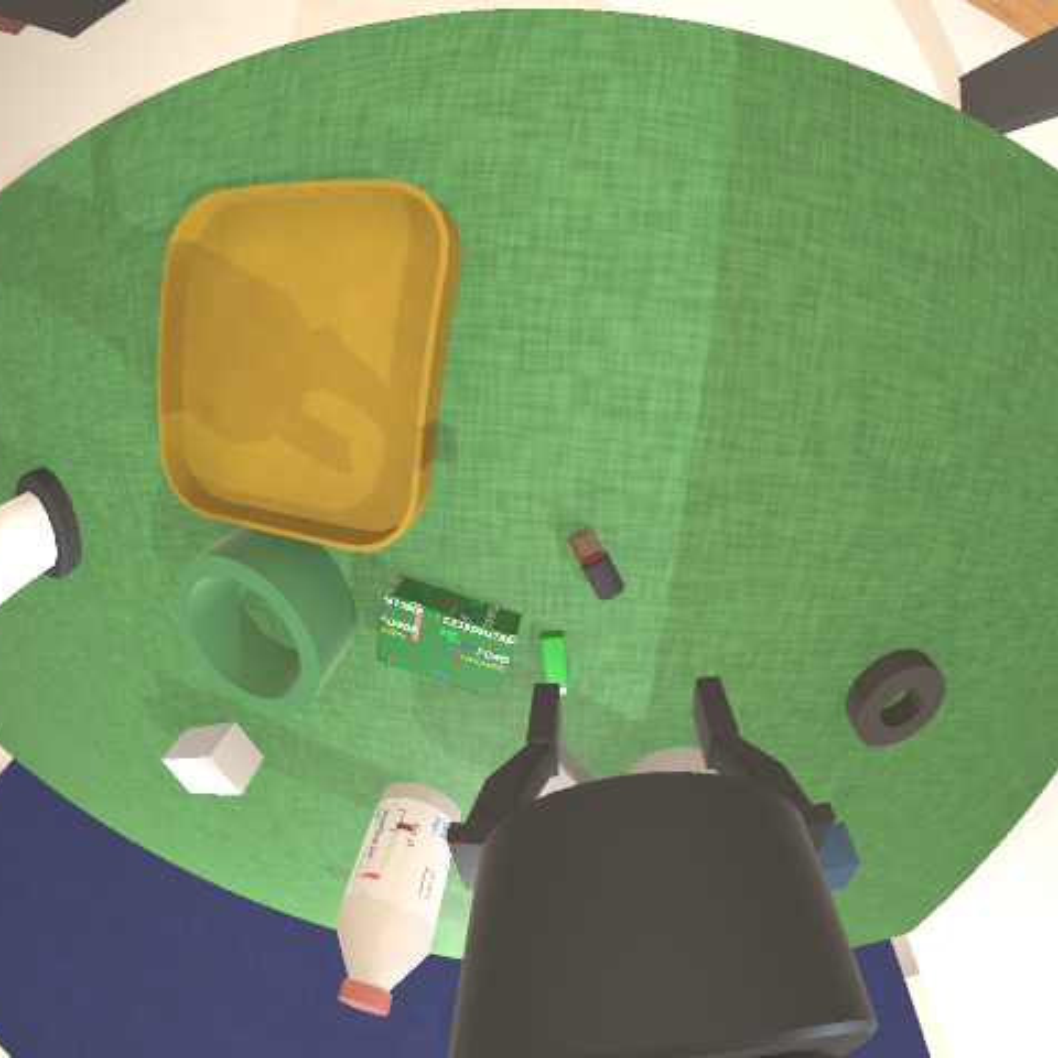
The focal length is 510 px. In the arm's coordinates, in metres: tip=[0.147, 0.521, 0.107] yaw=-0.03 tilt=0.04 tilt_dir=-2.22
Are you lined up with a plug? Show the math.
Plug: at (596, 563)
Going straight down, the gripper lands at: (619, 580)
Gap right in the picture ≈ -0.011 m
Gap up in the picture ≈ 0.011 m
Picture right, in the arm's axes = (cos(yaw), sin(yaw)) = (cos(-0.03), sin(-0.03)) = (1.000, -0.030)
Picture up, in the arm's axes = (-sin(yaw), cos(yaw)) = (0.030, 1.000)
Move = gap right × picture right + gap up × picture up = -0.011 × (1.000, -0.030) + 0.011 × (0.030, 1.000) = (-0.011, 0.011) m
Goal = tip + move = (0.147, 0.521) + (-0.011, 0.011) = (0.136, 0.532) m
Distance to move = √((-0.011)² + 0.011²) = 0.016 m
Lined up (within 0.02 m)? 0.016 < 0.02, so yes
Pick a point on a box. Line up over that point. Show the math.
Box: at (446, 635)
Going straight down, the gripper lands at: (619, 580)
Gap right in the picture ≈ -0.085 m
Gap up in the picture ≈ -0.024 m
Picture right, in the arm's axes = (cos(yaw), sin(yaw)) = (cos(-0.03), sin(-0.03)) = (1.000, -0.030)
Picture up, in the arm's axes = (-sin(yaw), cos(yaw)) = (0.030, 1.000)
Move = gap right × picture right + gap up × picture up = -0.085 × (1.000, -0.030) + (-0.024) × (0.030, 1.000) = (-0.086, -0.021) m
Goal = tip + move = (0.147, 0.521) + (-0.086, -0.021) = (0.061, 0.500) m
Distance to move = √((-0.086)² + (-0.021)²) = 0.089 m
Lined up before the move (within 0.02 m)? 0.089 ≥ 0.02, so no
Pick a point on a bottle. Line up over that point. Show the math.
Bottle: at (395, 893)
Going straight down, the gripper lands at: (619, 580)
Gap right in the picture ≈ -0.135 m
Gap up in the picture ≈ -0.172 m
Picture right, in the arm's axes = (cos(yaw), sin(yaw)) = (cos(-0.03), sin(-0.03)) = (1.000, -0.030)
Picture up, in the arm's axes = (-sin(yaw), cos(yaw)) = (0.030, 1.000)
Move = gap right × picture right + gap up × picture up = -0.135 × (1.000, -0.030) + (-0.172) × (0.030, 1.000) = (-0.140, -0.168) m
Goal = tip + move = (0.147, 0.521) + (-0.140, -0.168) = (0.007, 0.353) m
Distance to move = √((-0.140)² + (-0.168)²) = 0.219 m
Lined up before the move (within 0.02 m)? 0.219 ≥ 0.02, so no
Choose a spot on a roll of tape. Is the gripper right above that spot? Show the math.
Roll of tape: at (904, 710)
Going straight down, the gripper lands at: (619, 580)
Gap right in the picture ≈ 0.189 m
Gap up in the picture ≈ -0.106 m
Picture right, in the arm's axes = (cos(yaw), sin(yaw)) = (cos(-0.03), sin(-0.03)) = (1.000, -0.030)
Picture up, in the arm's axes = (-sin(yaw), cos(yaw)) = (0.030, 1.000)
Move = gap right × picture right + gap up × picture up = 0.189 × (1.000, -0.030) + (-0.106) × (0.030, 1.000) = (0.186, -0.112) m
Goal = tip + move = (0.147, 0.521) + (0.186, -0.112) = (0.333, 0.409) m
Distance to move = √(0.186² + (-0.112)²) = 0.217 m
Lined up (within 0.02 m)? 0.217 ≥ 0.02, so no
